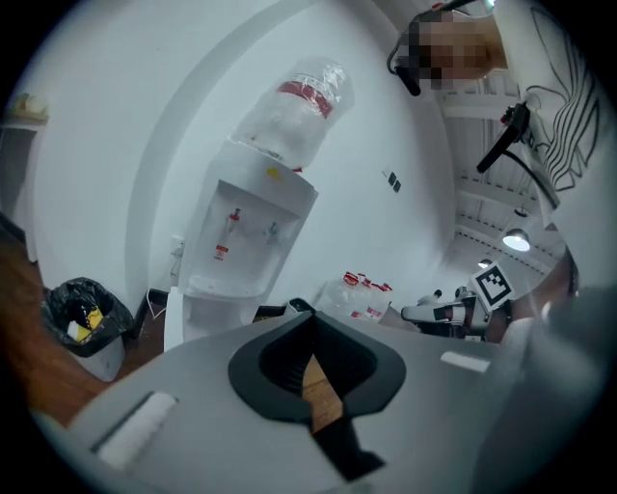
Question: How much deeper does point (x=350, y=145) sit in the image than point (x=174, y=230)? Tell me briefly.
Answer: About 26.3cm further away.

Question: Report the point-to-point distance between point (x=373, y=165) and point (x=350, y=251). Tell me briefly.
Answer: Around 64.9cm, point to point.

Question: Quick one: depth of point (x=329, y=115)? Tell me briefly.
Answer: 38.4cm, roughly.

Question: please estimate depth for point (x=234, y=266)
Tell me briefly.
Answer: Depth: 41.8cm.

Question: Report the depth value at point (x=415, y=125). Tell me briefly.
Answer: 95.6cm.

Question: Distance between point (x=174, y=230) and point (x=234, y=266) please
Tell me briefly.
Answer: Straight line: 38.8cm.

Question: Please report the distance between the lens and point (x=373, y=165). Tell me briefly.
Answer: Maybe 89.6cm.

